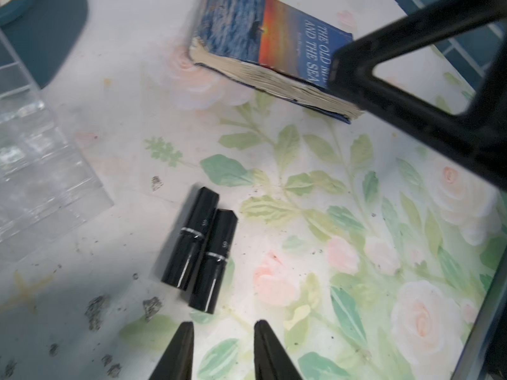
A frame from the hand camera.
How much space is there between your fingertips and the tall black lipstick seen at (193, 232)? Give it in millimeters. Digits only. 77
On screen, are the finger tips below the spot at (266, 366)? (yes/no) No.
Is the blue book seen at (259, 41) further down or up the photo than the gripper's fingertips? Up.
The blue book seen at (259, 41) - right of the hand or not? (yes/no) Yes.
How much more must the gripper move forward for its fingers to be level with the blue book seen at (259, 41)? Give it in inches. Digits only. 8.8
